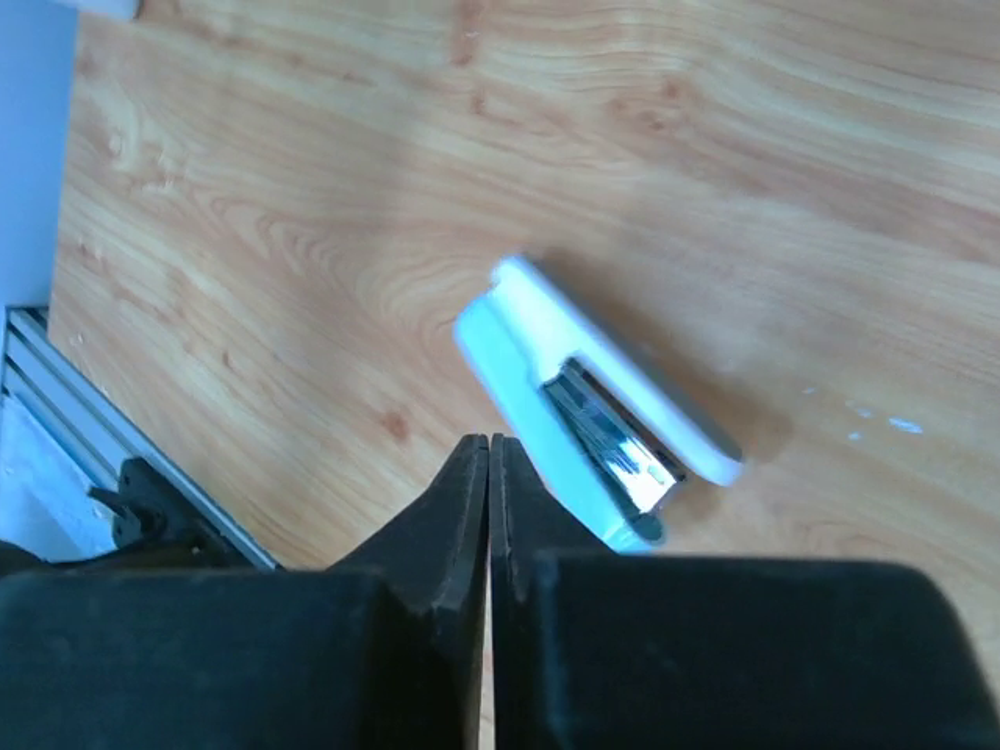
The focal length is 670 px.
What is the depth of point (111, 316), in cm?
45.0
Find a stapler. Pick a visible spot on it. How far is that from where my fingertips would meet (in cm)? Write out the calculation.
Where the fingertips would meet: pixel (461, 452), depth: about 14.9 cm
Stapler: pixel (617, 444), depth: about 20.5 cm
Forward = object depth - fingertip depth = 20.5 - 14.9 = 5.6 cm
Right of the fingertips: about 4.6 cm
Down from the fingertips: about 0.4 cm
Total distance = sqrt(forward^2 + right^2 + down^2) = sqrt(5.6^2 + 4.6^2 + 0.4^2) = 7.3 cm
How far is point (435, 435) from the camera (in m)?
0.293
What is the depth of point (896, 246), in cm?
18.7
